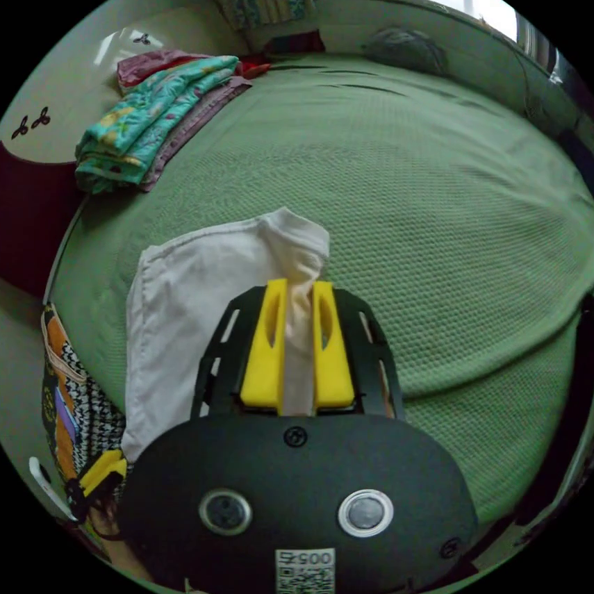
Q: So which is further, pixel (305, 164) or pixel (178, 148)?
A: Pixel (178, 148) is farther.
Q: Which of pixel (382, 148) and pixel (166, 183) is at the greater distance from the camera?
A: Pixel (166, 183) is deeper.
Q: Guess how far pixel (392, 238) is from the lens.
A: Close to 18.0 cm.
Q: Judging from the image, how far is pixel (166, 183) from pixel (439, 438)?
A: approx 57.9 cm
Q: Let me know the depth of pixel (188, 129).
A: Maybe 34.3 cm.
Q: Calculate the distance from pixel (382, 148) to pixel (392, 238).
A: Estimated: 16.9 cm.
